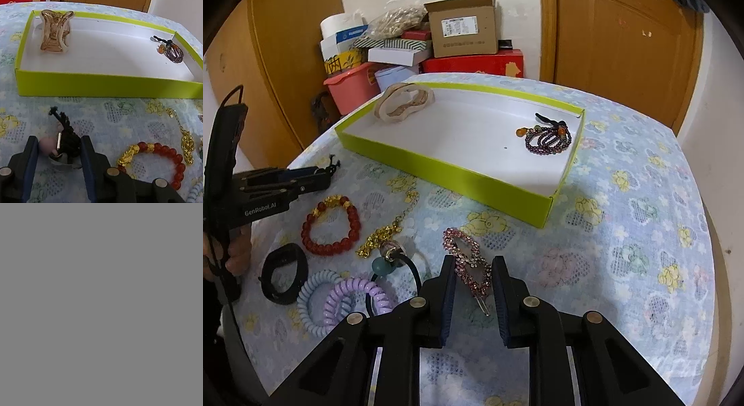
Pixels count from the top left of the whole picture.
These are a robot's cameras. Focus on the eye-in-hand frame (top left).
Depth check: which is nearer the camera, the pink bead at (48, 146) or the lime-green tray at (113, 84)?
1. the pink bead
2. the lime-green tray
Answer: 1.
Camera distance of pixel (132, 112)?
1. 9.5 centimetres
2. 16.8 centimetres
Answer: 2.
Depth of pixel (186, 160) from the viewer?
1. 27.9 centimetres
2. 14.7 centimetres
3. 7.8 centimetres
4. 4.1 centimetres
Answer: 2.
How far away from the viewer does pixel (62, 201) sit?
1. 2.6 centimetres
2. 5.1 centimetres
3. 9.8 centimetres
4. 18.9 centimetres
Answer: 3.
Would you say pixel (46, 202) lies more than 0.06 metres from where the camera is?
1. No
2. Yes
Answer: 2.
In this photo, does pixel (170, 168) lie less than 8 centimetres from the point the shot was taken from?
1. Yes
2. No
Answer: 2.
